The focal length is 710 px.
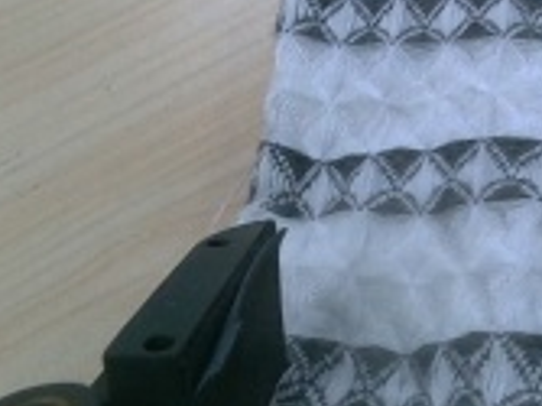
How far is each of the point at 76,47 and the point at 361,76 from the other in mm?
88

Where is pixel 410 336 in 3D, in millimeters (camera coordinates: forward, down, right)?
(110, 21, 22)

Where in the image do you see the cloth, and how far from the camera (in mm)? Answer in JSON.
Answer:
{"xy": [462, 190], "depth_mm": 115}

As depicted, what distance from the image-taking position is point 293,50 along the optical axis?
14.0 centimetres

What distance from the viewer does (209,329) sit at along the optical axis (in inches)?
2.95

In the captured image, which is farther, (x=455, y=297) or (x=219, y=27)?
(x=219, y=27)

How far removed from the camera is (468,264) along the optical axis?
0.355 ft

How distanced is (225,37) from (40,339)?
3.29 inches

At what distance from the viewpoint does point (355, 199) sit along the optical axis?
0.407 feet

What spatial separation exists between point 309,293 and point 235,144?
0.192 ft

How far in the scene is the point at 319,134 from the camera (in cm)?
13.4

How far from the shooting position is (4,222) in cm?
16.9

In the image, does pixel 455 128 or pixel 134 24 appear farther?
pixel 134 24

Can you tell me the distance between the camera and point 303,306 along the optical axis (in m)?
0.117

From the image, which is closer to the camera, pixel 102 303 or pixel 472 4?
pixel 472 4

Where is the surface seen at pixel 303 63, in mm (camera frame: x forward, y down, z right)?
(139, -27, 7)

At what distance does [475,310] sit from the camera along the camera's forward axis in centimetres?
10.4

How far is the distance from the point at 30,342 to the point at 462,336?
0.296 feet
